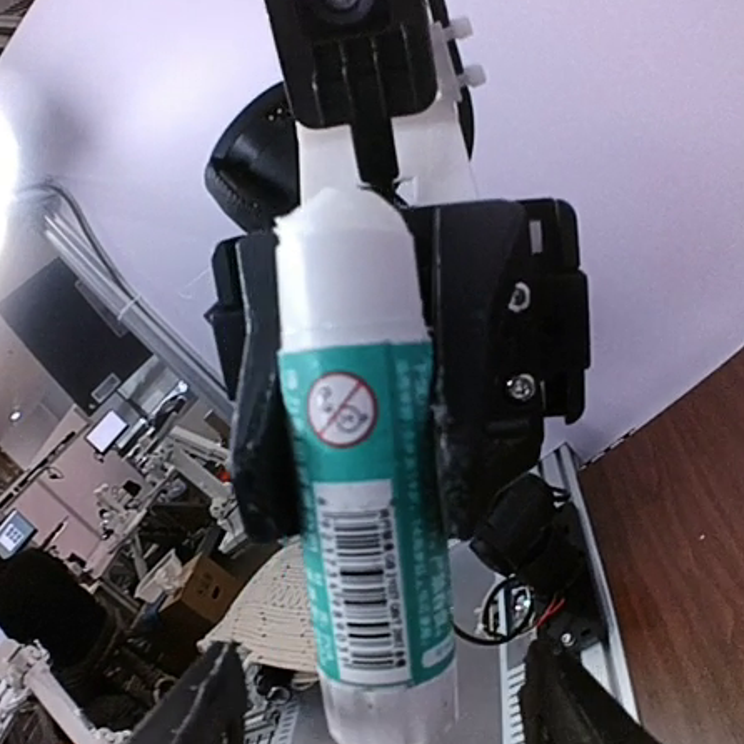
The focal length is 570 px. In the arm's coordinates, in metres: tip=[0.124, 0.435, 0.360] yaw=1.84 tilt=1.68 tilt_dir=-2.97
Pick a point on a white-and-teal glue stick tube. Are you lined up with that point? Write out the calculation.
White-and-teal glue stick tube: pixel (364, 474)
Going straight down, the gripper lands: below the picture
Offset right in the picture ≈ 0.028 m
Offset up in the picture ≈ -0.007 m, after correcting for the viewing angle (in raw pixels, the point is above the landing spot)
Picture right, in the arm's axes = (cos(yaw), sin(yaw)) = (cos(1.84), sin(1.84)) = (-0.266, 0.964)
Picture up, in the arm's axes = (-sin(yaw), cos(yaw)) = (-0.964, -0.266)
Move = offset right * picture right + offset up * picture up = 0.028 * (-0.266, 0.964) + (-0.007) * (-0.964, -0.266) = (-0.001, 0.029) m
Target = tip + move = (0.124, 0.435) + (-0.001, 0.029) = (0.123, 0.464) m
Length of the move = sqrt((-0.001)^2 + 0.029^2) = 0.029 m
Lined up (within 0.02 m)? 0.029 >= 0.02, so no
